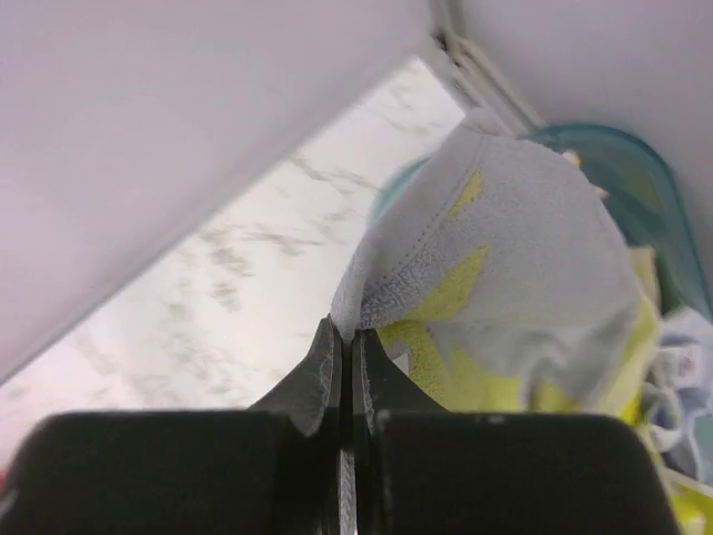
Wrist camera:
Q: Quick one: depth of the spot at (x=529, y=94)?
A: 49.9 cm
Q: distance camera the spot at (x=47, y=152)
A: 42.6 cm
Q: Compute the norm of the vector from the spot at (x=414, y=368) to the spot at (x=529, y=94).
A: 44.5 cm
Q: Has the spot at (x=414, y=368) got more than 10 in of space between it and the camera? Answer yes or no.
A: No
